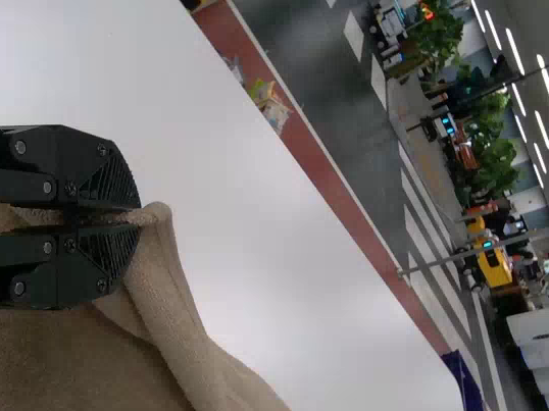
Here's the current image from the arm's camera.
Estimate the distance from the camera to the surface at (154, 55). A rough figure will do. Approximately 46 centimetres
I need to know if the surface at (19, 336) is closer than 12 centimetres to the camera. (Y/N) N
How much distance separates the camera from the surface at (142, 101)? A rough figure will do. Approximately 41 centimetres
